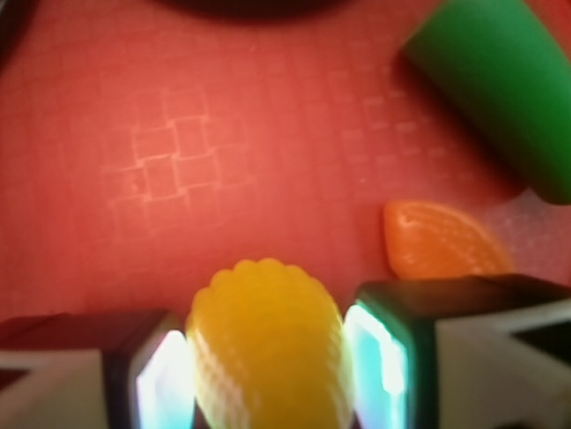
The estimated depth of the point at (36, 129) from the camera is 6.6 cm.
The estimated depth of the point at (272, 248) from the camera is 7.5 cm.
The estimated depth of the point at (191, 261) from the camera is 7.1 cm.
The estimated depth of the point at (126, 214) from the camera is 6.8 cm.
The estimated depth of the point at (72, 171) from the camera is 6.7 cm.
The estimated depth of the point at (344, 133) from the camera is 8.2 cm.
